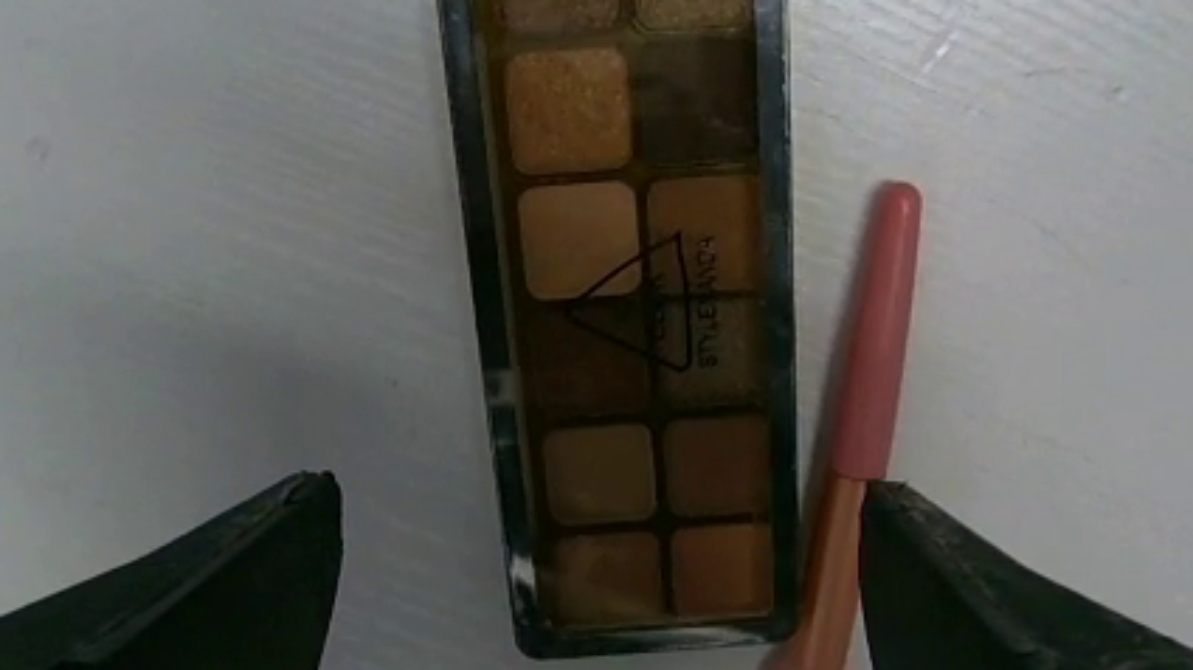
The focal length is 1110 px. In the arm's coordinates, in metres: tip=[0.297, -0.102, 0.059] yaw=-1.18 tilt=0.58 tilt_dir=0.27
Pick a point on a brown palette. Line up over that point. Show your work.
Brown palette: pixel (623, 381)
Going straight down, the gripper lands at: (586, 398)
Offset right in the picture: about 0.006 m
Offset up in the picture: about 0.003 m
Picture right, in the arm's axes = (cos(yaw), sin(yaw)) = (cos(-1.18), sin(-1.18)) = (0.381, -0.925)
Picture up, in the arm's axes = (-sin(yaw), cos(yaw)) = (0.925, 0.381)
Move = offset right * picture right + offset up * picture up = 0.006 * (0.381, -0.925) + 0.003 * (0.925, 0.381) = (0.005, -0.004) m
Goal = tip + move = (0.297, -0.102) + (0.005, -0.004) = (0.302, -0.106) m
Distance to move = sqrt(0.005^2 + (-0.004)^2) = 0.006 m
Already lined up (within 0.02 m)? 0.006 < 0.02, so yes
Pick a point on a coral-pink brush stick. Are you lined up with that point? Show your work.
Coral-pink brush stick: pixel (839, 508)
Going straight down, the gripper lands at: (586, 398)
Offset right in the picture: about 0.044 m
Offset up in the picture: about -0.020 m
Picture right, in the arm's axes = (cos(yaw), sin(yaw)) = (cos(-1.18), sin(-1.18)) = (0.381, -0.925)
Picture up, in the arm's axes = (-sin(yaw), cos(yaw)) = (0.925, 0.381)
Move = offset right * picture right + offset up * picture up = 0.044 * (0.381, -0.925) + (-0.020) * (0.925, 0.381) = (-0.002, -0.048) m
Goal = tip + move = (0.297, -0.102) + (-0.002, -0.048) = (0.295, -0.150) m
Distance to move = sqrt((-0.002)^2 + (-0.048)^2) = 0.048 m
Lined up (within 0.02 m)? 0.048 >= 0.02, so no
